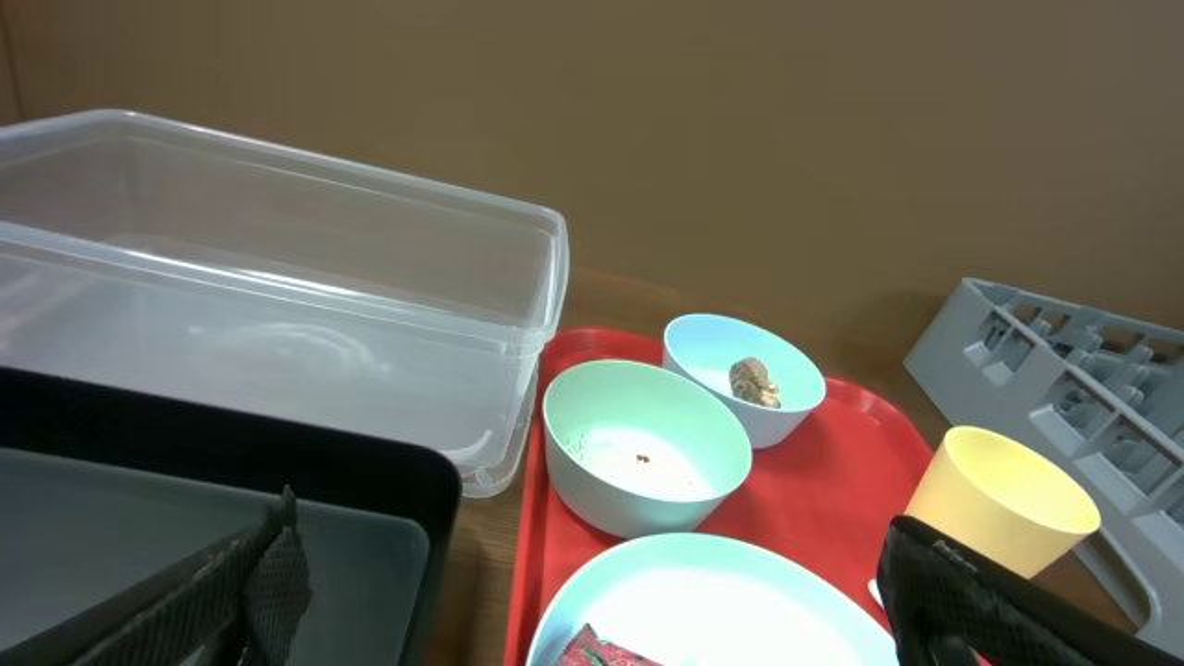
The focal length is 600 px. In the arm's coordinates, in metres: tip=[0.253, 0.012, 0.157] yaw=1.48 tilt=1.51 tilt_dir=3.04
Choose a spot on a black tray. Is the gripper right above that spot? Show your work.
Black tray: at (145, 472)
Where the gripper would land: below the image
Error right in the image ≈ -0.176 m
Error up in the image ≈ 0.144 m
Image right, in the arm's axes = (cos(yaw), sin(yaw)) = (cos(1.48), sin(1.48)) = (0.091, 0.996)
Image up, in the arm's axes = (-sin(yaw), cos(yaw)) = (-0.996, 0.091)
Move = error right * image right + error up * image up = -0.176 * (0.091, 0.996) + 0.144 * (-0.996, 0.091) = (-0.159, -0.162) m
Target = tip + move = (0.253, 0.012) + (-0.159, -0.162) = (0.094, -0.150) m
Distance to move = sqrt((-0.159)^2 + (-0.162)^2) = 0.227 m
Lined up (within 0.02 m)? 0.227 >= 0.02, so no
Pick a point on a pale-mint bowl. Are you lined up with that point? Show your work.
Pale-mint bowl: at (648, 441)
Where the gripper would land: below the image
Error right in the image ≈ 0.073 m
Error up in the image ≈ 0.226 m
Image right, in the arm's axes = (cos(yaw), sin(yaw)) = (cos(1.48), sin(1.48)) = (0.091, 0.996)
Image up, in the arm's axes = (-sin(yaw), cos(yaw)) = (-0.996, 0.091)
Move = error right * image right + error up * image up = 0.073 * (0.091, 0.996) + 0.226 * (-0.996, 0.091) = (-0.218, 0.093) m
Target = tip + move = (0.253, 0.012) + (-0.218, 0.093) = (0.035, 0.105) m
Distance to move = sqrt((-0.218)^2 + 0.093^2) = 0.237 m
Lined up (within 0.02 m)? 0.237 >= 0.02, so no
